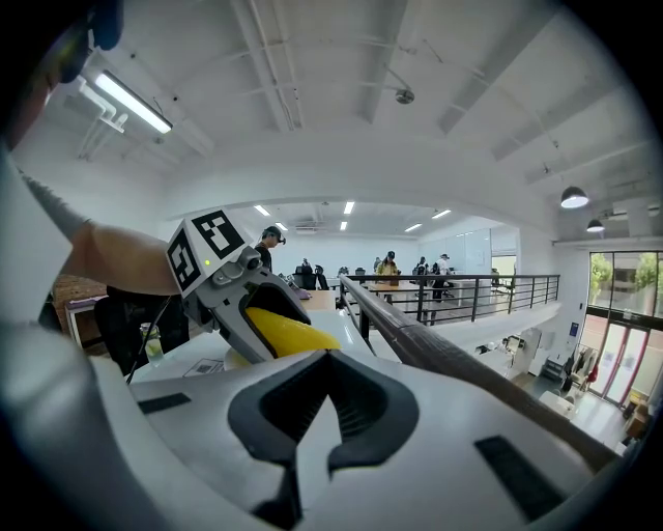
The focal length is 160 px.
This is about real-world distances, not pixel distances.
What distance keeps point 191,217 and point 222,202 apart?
264.2 centimetres

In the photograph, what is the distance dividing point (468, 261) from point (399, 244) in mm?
2372

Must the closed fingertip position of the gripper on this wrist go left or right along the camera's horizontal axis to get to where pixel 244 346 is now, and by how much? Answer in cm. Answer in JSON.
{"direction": "left", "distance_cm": 8.6}

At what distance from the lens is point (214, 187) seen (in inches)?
78.60

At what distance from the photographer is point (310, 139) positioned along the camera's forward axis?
1.954 metres

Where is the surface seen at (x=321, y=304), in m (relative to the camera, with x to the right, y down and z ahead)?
(-0.120, 0.363, 1.633)

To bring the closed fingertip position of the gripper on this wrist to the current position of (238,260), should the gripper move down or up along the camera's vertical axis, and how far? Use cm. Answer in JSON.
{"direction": "up", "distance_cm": 6.5}

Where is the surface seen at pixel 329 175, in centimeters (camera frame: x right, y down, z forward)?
(-4.3, -131.8, 199.0)

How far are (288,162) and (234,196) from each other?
0.952 m

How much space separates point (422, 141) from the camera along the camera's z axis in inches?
77.06

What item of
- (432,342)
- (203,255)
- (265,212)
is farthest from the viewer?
(265,212)

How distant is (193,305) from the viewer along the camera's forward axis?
0.444 ft

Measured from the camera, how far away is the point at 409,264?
5197 millimetres

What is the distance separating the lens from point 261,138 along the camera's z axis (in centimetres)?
194.4

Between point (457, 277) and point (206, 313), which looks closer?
point (206, 313)

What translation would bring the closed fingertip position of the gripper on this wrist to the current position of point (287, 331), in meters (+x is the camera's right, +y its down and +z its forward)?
(-0.046, 0.019, 0.066)

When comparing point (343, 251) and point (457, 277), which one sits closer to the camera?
point (457, 277)

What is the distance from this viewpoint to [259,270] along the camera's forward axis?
0.688ft

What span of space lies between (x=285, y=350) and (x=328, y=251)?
4.985m

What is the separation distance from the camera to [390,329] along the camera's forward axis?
13.74 inches

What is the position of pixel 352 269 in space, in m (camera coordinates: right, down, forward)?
(0.651, -0.033, 5.128)

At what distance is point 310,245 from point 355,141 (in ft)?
11.463

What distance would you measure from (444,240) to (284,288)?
6292 millimetres

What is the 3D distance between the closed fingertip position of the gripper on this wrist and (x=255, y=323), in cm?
12.0

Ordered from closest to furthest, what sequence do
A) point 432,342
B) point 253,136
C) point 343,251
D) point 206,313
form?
point 206,313 → point 432,342 → point 253,136 → point 343,251

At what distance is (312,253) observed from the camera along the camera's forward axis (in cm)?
509.5

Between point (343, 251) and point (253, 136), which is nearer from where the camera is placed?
point (253, 136)
